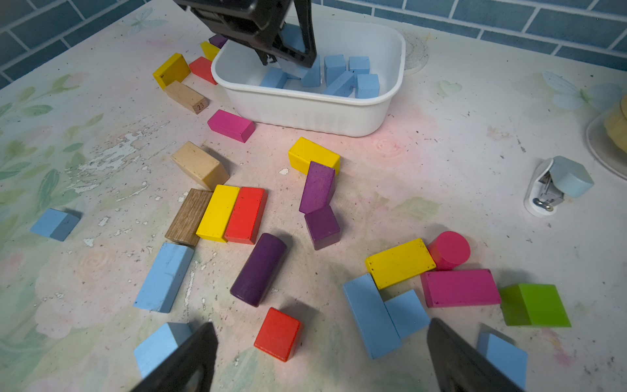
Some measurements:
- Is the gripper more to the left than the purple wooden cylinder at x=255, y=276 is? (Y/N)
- N
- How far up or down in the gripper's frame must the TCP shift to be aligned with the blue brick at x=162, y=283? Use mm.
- The up/down move of the end effector in its own frame that lines it up with the blue brick at x=162, y=283 is 75 mm down.
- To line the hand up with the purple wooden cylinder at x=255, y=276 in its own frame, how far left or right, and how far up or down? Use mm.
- It's 57 mm to the left and 58 mm down.
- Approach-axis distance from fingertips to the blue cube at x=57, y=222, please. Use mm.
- 152 mm along the approach axis.
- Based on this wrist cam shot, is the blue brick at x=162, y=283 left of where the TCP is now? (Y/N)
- Y
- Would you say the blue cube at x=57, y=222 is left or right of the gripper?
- Confirmed: left.
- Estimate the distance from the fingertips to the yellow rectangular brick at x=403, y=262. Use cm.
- Approximately 14.5 cm.
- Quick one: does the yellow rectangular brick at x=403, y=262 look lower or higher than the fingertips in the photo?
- The yellow rectangular brick at x=403, y=262 is higher in the photo.
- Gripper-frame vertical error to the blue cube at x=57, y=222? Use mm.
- The up/down offset of the blue cube at x=57, y=222 from the tool axis, in the gripper's frame, is 43 mm down.
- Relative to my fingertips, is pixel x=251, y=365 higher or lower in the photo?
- Pixel x=251, y=365 is lower in the photo.
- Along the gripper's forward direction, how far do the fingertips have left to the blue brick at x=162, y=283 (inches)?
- Looks like 3.8 in.
